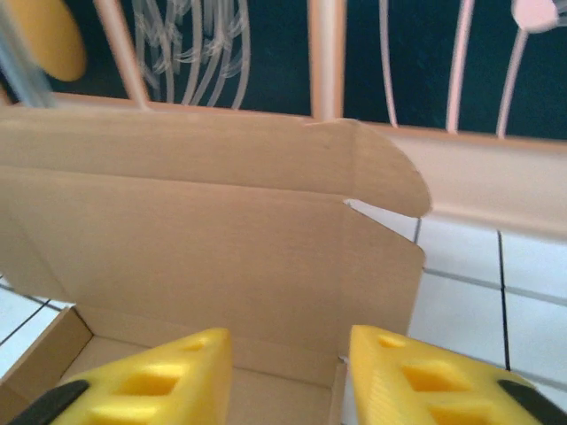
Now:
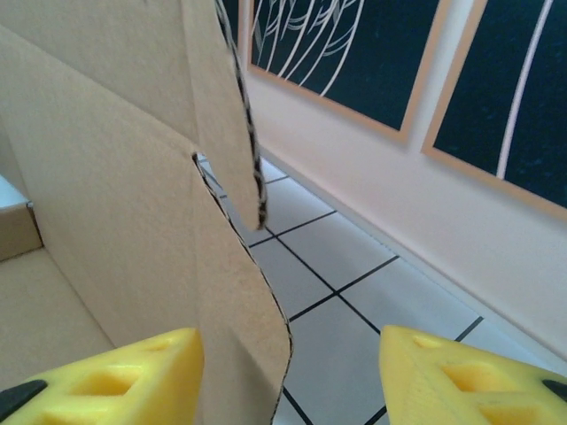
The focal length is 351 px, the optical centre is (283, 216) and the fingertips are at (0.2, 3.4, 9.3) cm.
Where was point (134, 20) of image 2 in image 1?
[312, 155]
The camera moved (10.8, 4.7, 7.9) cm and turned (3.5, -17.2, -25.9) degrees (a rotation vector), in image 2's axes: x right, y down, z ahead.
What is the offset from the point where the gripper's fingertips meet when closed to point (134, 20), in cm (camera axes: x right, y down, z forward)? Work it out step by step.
Same point in image 1: (312, 155)
Lens distortion: small
Without the rotation = (312, 155) rotated by (-3.5, 17.2, 25.9) degrees = (441, 217)
Disparity in x = 441 - 134 = 307 px
Pixels from centre = 441 - 283 = 158 px
Depth = (focal length * move right - pixels from centre * move ahead) / disparity = (351 * 10.8 - 158 * 7.9) / 307 = (3790.8 - 1248.2) / 307 = 2542.6 / 307 = 8.3 cm
Right of the camera = (x - centre x) * depth / focal length = (134 - 283) * 8.3 / 351 = -3.5 cm
Down from the camera = (y - centre y) * depth / focal length = (20 - 216) * 8.3 / 351 = -4.6 cm
From the fingertips = (right, down, depth) - fingertips = (-3.5, -4.6, 8.3) - (0.2, 3.4, 9.3) = (-3.7, -8.0, -1.0) cm
If I closed now, would that point be between the fingertips? no
